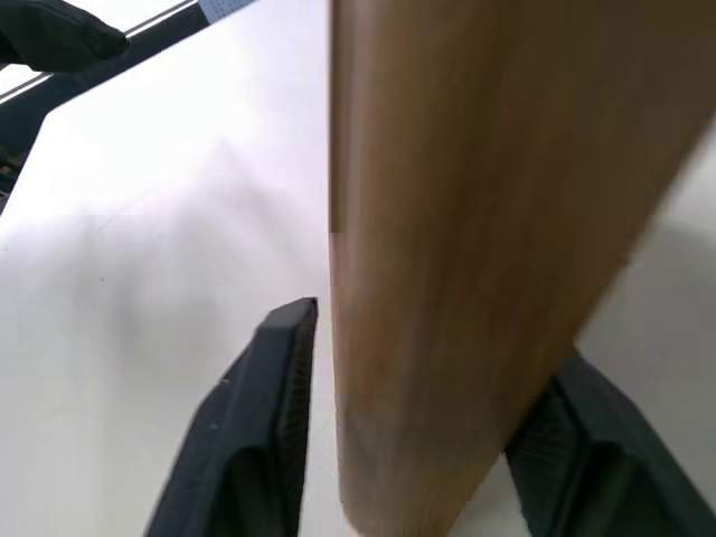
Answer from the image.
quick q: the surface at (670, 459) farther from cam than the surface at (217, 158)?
Nope.
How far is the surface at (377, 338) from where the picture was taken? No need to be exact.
About 6 centimetres.
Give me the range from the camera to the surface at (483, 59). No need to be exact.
About 4 centimetres.
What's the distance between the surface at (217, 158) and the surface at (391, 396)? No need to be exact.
About 29 centimetres.
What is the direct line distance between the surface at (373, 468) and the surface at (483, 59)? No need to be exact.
About 7 centimetres.
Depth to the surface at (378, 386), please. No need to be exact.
About 7 centimetres.
